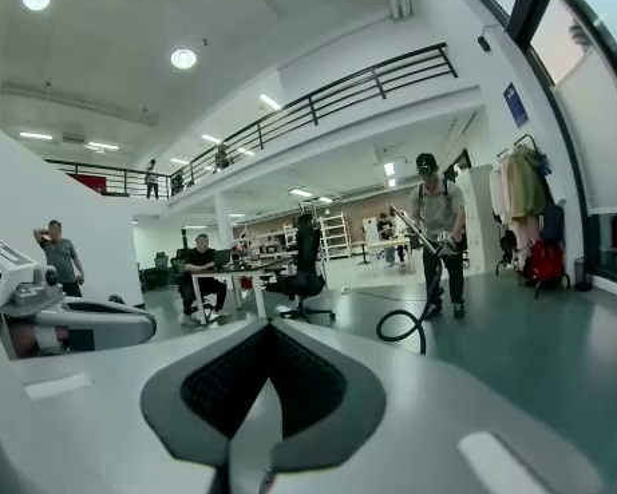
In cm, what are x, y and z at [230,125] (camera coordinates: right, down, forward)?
(-252.0, -407.8, 568.2)

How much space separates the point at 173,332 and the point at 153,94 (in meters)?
5.985

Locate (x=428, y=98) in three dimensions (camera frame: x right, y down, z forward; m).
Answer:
(1.788, -2.005, 2.253)

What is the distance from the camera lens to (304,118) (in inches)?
130.93

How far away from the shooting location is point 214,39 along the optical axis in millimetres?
2722

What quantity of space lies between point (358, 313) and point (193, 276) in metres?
2.031

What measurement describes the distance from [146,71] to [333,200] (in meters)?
6.244

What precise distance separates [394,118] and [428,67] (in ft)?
3.866

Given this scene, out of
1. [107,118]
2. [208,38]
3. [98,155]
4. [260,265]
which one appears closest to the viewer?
[260,265]

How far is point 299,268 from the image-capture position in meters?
2.000

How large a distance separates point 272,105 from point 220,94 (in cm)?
176.7

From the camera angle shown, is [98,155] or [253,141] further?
[98,155]

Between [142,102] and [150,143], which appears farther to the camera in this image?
[150,143]

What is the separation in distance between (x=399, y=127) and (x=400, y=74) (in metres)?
1.044

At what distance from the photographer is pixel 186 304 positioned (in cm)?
236.9

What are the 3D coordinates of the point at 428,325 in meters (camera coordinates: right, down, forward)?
(1.135, 0.749, 1.773)

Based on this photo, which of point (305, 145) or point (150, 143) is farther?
point (150, 143)

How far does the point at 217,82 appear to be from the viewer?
11.979ft

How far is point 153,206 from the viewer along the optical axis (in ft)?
15.579

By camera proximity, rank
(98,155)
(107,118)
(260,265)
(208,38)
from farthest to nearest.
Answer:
(98,155), (107,118), (208,38), (260,265)

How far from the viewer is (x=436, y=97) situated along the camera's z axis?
221.9 cm

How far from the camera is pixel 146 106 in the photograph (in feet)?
12.596

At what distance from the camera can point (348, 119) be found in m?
2.737
